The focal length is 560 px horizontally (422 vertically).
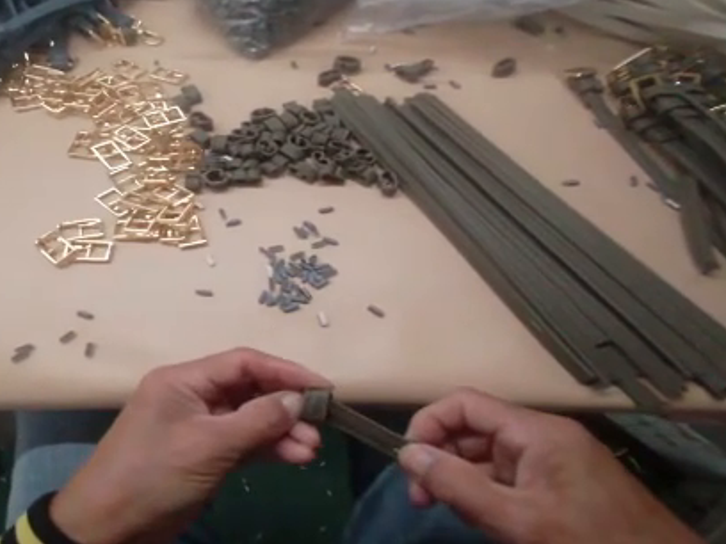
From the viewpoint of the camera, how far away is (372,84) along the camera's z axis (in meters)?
0.441

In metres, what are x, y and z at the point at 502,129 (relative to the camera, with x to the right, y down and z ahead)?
(0.097, -0.138, 0.429)

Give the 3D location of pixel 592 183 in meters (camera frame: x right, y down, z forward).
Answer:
(0.148, -0.081, 0.413)

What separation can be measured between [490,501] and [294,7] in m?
0.461

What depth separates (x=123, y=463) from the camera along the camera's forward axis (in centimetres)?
20.1

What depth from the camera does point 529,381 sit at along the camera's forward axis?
1.064ft

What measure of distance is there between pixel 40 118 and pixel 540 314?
15.53 inches

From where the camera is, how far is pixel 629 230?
0.389m

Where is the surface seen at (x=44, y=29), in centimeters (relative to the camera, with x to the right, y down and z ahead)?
(-26.2, -26.7, 40.8)

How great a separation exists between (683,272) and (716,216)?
0.060m

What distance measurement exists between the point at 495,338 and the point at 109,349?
213mm

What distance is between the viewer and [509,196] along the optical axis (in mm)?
392

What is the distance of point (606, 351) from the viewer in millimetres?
336

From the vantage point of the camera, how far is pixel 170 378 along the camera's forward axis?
0.230 meters

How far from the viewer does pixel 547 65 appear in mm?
480

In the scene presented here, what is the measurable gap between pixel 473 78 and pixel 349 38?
114 mm

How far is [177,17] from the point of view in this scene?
47.2 centimetres

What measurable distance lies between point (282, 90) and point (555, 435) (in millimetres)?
356
